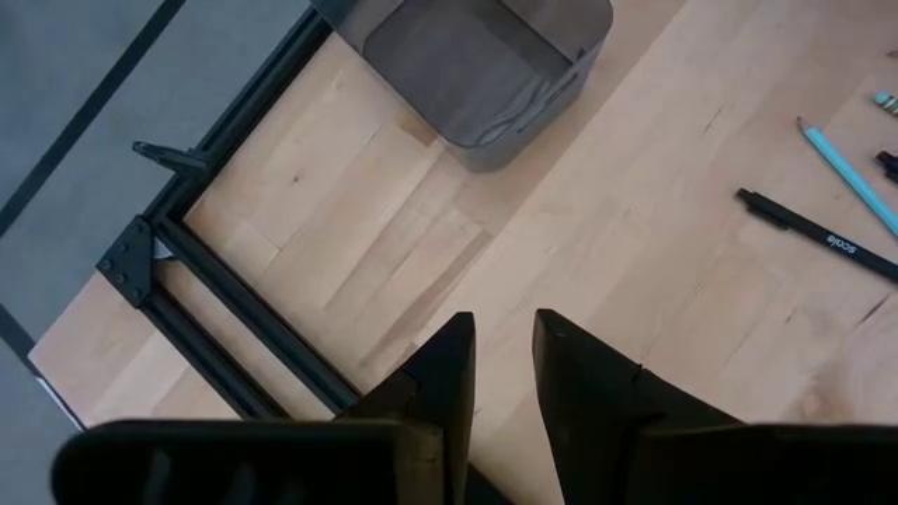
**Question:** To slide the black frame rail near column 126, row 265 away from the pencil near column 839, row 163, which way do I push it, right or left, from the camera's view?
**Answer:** Left.

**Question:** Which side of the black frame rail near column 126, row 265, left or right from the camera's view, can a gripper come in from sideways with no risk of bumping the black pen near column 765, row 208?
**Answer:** Left.

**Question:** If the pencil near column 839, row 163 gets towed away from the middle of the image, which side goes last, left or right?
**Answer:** Left.

